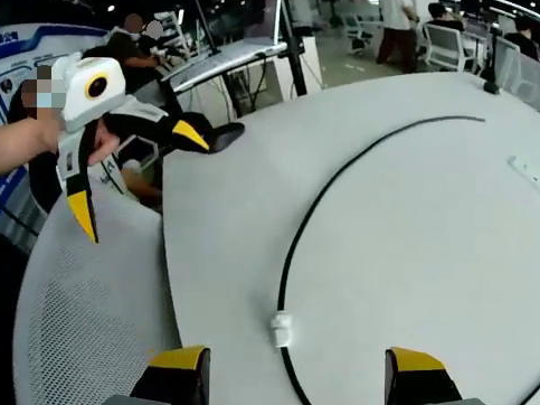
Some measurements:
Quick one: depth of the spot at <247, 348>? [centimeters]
approximately 18.8 centimeters

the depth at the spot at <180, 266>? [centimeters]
approximately 27.8 centimeters

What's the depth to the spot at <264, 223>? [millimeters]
approximately 291 millimeters

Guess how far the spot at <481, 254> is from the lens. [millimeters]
approximately 180 millimeters

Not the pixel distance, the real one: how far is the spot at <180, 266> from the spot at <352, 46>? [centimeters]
approximately 450.5 centimeters

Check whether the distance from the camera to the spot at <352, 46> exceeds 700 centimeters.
no

